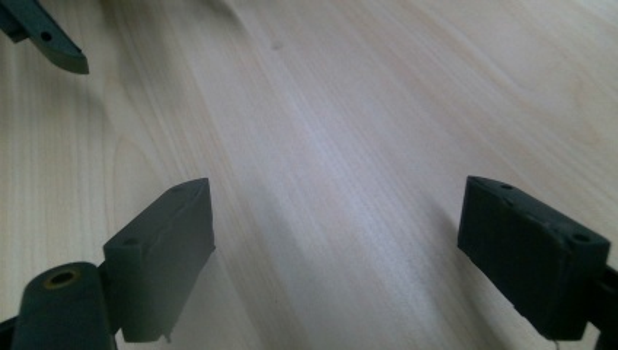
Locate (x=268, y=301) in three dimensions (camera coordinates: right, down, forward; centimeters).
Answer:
(-1.3, 4.1, 10.1)

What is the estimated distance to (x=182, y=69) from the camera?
153 mm

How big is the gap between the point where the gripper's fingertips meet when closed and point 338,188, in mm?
6

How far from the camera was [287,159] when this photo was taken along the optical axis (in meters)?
0.12

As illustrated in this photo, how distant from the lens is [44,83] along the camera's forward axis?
0.16m

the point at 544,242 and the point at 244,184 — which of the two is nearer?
the point at 544,242

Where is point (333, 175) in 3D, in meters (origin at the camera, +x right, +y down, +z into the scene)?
(0.009, 0.000, 0.121)

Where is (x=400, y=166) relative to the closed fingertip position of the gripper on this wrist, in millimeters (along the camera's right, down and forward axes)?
(26, -9, 8)

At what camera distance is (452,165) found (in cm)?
11.9

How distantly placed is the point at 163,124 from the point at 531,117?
0.15m

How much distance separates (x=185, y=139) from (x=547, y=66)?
160 millimetres

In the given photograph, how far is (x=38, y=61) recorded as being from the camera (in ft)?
0.54

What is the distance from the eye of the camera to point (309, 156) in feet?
0.41

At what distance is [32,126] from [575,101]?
236mm

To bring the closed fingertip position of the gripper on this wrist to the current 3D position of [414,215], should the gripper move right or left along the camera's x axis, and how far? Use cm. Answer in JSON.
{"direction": "right", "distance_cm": 2.9}

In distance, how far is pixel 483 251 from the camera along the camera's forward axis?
0.262ft

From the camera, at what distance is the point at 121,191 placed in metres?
0.12

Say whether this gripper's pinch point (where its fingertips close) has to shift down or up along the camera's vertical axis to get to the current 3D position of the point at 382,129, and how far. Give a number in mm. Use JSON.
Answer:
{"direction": "up", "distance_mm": 25}

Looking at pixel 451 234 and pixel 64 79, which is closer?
pixel 451 234

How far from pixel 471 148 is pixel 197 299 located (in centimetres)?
11.3

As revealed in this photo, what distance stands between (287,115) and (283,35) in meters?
0.05

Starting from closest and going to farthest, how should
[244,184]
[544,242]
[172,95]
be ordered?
[544,242] < [244,184] < [172,95]

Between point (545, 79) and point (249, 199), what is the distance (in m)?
0.13

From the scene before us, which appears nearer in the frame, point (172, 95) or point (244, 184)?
point (244, 184)

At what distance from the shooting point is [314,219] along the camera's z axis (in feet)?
0.37

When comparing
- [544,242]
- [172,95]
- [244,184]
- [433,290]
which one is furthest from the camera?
[172,95]

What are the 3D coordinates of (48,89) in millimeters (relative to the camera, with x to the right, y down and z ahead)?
(-127, -42, 154)
